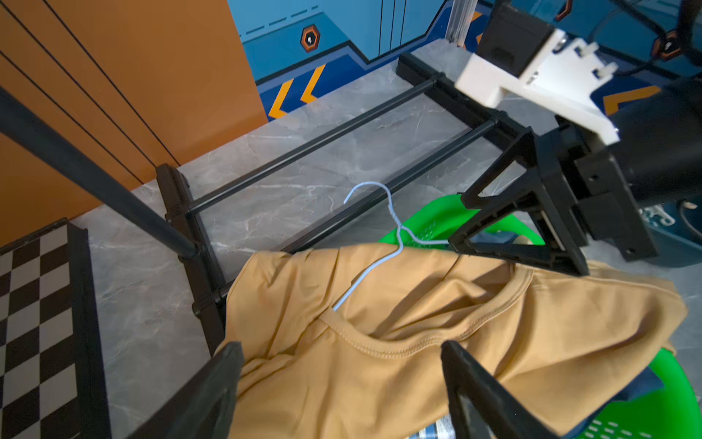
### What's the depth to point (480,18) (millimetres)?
657

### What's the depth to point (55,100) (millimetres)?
337

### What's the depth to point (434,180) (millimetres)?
439

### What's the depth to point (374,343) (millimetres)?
205

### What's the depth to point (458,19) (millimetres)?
676

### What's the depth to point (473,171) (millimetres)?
446

